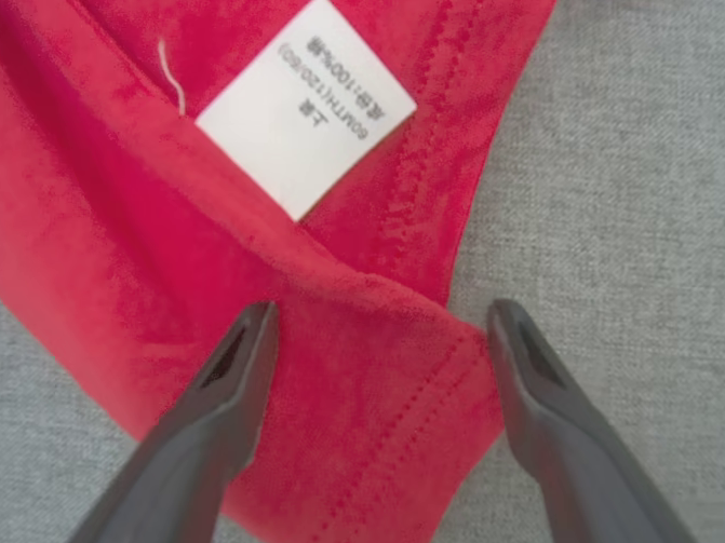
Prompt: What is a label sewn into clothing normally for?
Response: It tells people things like the garment's size, material and care.

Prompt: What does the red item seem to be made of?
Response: Soft knit fabric

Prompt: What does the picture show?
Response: Two dark gripper fingers are positioned over a red garment with a white label, lying on a grey woven surface.

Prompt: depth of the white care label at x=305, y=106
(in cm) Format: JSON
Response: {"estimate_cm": 9.6}

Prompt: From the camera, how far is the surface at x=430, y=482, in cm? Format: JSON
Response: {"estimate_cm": 10.5}

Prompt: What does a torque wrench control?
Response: How tightly a bolt is turned

